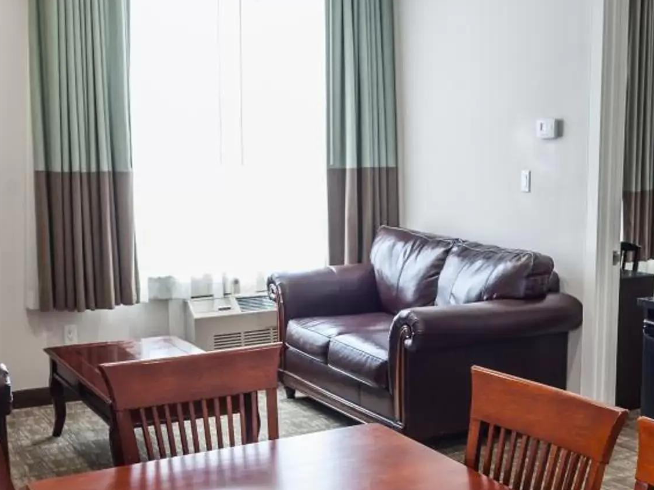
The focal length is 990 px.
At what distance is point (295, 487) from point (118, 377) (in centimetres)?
59

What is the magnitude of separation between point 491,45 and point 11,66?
2.55 meters

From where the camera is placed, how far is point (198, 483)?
209 cm

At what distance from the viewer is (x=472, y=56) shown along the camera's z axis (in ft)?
18.3

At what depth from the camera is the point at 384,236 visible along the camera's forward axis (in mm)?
5898

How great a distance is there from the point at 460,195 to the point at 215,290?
1.56 meters

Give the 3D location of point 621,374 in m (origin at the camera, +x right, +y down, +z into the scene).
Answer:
(1.46, 0.64, 4.77)

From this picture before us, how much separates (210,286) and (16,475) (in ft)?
6.09

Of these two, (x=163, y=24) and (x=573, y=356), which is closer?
(x=573, y=356)

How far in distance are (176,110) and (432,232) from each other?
1642 mm

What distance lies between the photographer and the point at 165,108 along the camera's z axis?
5818 mm

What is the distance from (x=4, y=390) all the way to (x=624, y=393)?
2892mm

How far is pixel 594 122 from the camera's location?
15.2 feet

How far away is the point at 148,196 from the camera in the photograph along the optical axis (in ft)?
19.1

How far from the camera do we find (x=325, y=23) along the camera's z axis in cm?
612

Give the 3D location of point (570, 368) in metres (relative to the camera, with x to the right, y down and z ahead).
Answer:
(1.22, 0.62, 4.82)

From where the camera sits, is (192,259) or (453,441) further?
(192,259)

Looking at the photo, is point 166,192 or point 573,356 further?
point 166,192

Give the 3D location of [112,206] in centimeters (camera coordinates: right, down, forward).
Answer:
(-115, -20, 563)

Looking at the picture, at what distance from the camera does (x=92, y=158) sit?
5.58 meters

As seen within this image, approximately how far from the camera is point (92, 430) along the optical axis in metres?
5.13
